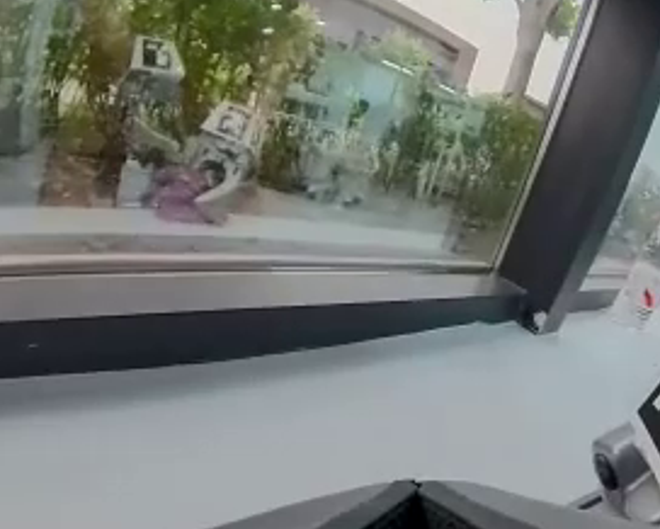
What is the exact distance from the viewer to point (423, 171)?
0.453 m

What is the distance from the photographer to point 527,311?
1.677 ft

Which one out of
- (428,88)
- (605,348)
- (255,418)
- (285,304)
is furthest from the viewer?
(605,348)

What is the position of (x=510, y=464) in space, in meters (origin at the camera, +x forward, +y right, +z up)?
(0.258, 0.149, -0.171)

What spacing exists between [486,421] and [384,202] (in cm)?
27.8

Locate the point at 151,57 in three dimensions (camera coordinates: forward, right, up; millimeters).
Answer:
(294, -156, 177)

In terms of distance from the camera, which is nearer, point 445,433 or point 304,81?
point 445,433

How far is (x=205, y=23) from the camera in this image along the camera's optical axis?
299mm

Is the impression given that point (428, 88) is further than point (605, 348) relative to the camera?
No

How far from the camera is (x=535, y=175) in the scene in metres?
0.509

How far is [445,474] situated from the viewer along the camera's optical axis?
243mm

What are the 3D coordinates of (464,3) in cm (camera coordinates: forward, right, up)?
(37.8, 14.5, 31.9)

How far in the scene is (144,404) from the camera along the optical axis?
0.258 metres

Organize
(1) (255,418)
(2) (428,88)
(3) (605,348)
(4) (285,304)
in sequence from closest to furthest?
(1) (255,418) → (4) (285,304) → (2) (428,88) → (3) (605,348)

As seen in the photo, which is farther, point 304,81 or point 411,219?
point 411,219

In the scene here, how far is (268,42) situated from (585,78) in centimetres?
44.1

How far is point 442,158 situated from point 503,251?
0.206 m

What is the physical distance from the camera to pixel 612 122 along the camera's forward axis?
39.8cm

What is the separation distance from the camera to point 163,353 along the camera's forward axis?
0.956 ft

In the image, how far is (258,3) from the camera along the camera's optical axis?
0.309 m

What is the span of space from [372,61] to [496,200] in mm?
285

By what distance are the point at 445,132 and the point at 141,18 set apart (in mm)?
348

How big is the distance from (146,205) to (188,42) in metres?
0.147
